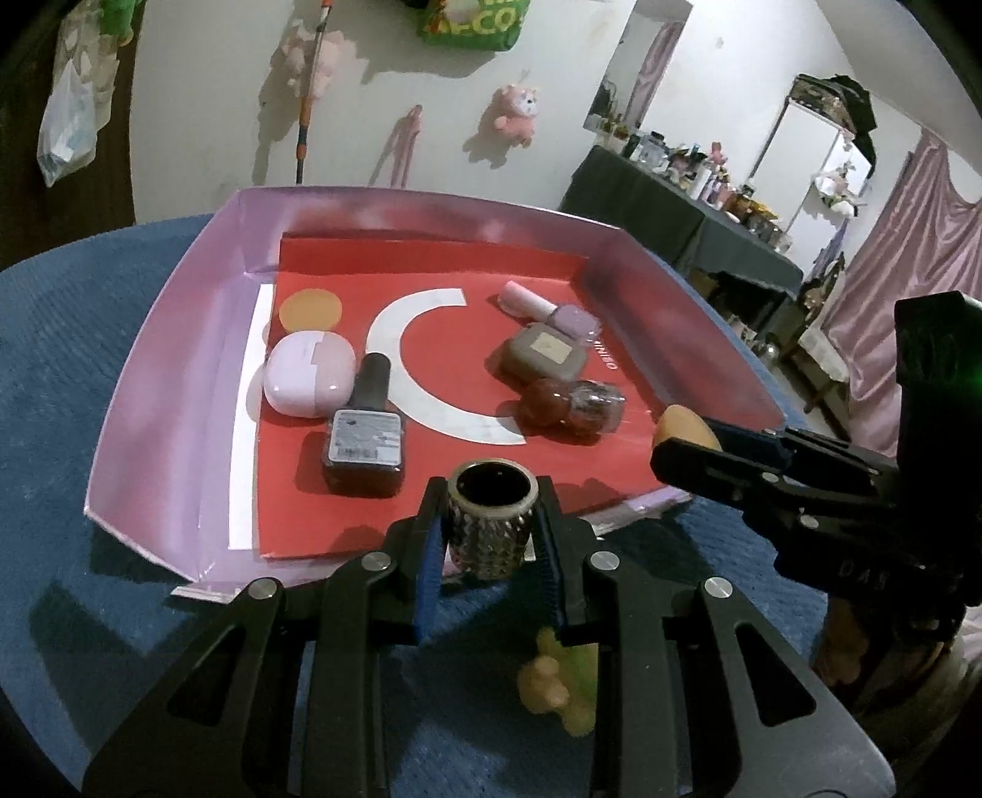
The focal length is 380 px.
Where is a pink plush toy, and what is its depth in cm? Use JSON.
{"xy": [520, 104], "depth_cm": 105.6}
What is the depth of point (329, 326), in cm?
19.8
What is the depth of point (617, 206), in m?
1.30
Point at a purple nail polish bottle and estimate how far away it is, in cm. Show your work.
Pixel: (516, 300)
Opposite edges: (500, 292), (599, 333)
Span in the image = √((599 - 500)² + (333 - 292)²) = 107 px
Physical span ≈ 7.9 cm
Depth = focal length × physical span / span in the image = 380 × 7.9 / 107 = 28.1 cm
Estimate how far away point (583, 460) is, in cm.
20.5
